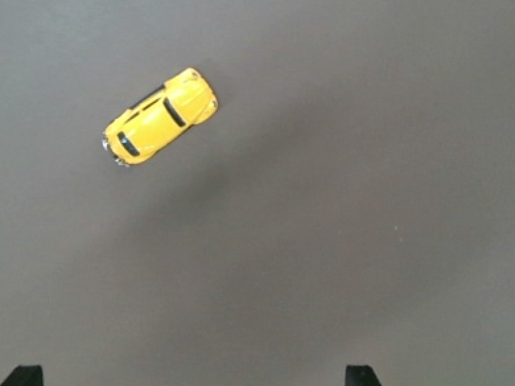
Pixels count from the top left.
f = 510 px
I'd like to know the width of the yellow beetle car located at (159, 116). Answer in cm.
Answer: My estimate is 4 centimeters.
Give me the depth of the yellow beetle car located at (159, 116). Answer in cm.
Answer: Depth: 45 centimeters.
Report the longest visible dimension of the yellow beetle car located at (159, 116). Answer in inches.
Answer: I'd say 4 inches.
